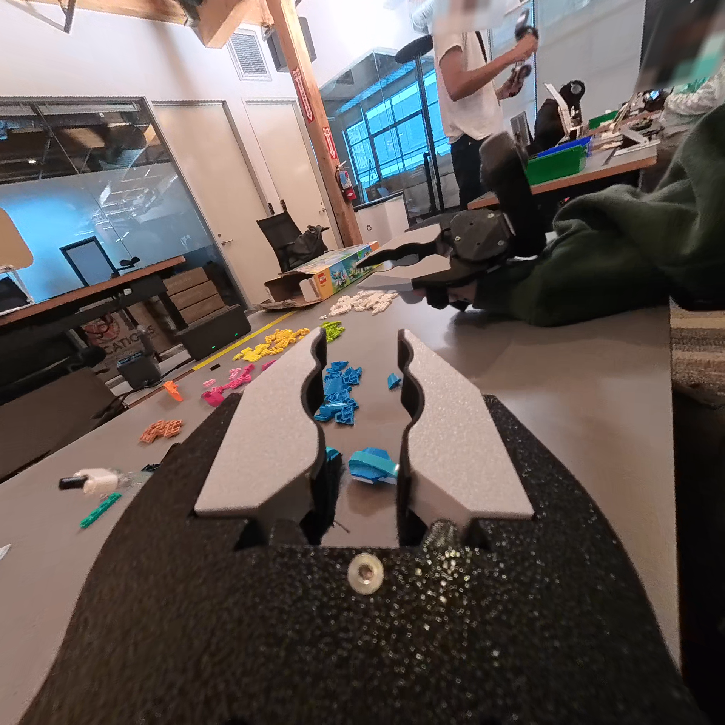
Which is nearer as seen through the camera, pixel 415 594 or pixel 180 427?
pixel 415 594

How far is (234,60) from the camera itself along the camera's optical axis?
3.838m

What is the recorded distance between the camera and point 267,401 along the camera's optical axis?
90 millimetres

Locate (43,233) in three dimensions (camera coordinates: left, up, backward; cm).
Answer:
(293.8, 118.7, -279.9)

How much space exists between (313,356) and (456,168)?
233.6 centimetres

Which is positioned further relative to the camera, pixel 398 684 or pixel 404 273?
pixel 404 273

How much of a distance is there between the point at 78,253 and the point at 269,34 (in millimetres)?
4244

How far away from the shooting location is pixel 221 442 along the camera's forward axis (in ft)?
0.254

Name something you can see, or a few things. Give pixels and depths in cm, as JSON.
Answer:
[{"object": "grey table", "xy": [529, 392], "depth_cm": 23.5}]

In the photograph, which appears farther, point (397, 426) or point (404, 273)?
point (404, 273)

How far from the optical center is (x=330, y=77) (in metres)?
4.305

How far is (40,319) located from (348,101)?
5.614 metres

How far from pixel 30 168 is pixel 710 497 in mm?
4423

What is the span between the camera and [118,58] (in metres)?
3.017

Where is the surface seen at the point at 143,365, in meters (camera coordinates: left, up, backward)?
(0.374, -0.005, -0.520)

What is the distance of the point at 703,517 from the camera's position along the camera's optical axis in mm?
139

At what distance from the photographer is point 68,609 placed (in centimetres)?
19.0

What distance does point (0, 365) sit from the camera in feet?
5.638
